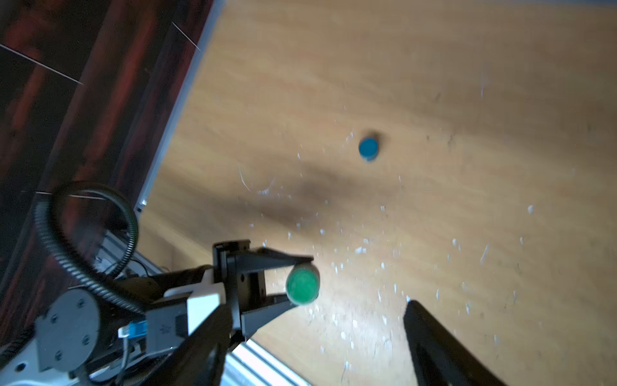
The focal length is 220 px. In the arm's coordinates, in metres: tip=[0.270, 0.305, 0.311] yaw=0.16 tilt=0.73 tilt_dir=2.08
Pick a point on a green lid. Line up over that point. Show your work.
Green lid: at (303, 279)
Going straight down, the gripper lands at: (364, 260)
Offset right in the picture ~ -0.042 m
Offset up in the picture ~ -0.003 m
Picture right, in the arm's axes = (cos(yaw), sin(yaw)) = (cos(0.16), sin(0.16)) = (0.987, 0.159)
Picture up, in the arm's axes = (-sin(yaw), cos(yaw)) = (-0.159, 0.987)
Move = offset right * picture right + offset up * picture up = -0.042 * (0.987, 0.159) + (-0.003) * (-0.159, 0.987) = (-0.041, -0.010) m
Target = tip + move = (0.270, 0.305) + (-0.041, -0.010) = (0.229, 0.295) m
Length of the move = sqrt((-0.041)**2 + (-0.010)**2) = 0.042 m
Lined up before the move (within 0.02 m)? 0.042 >= 0.02, so no
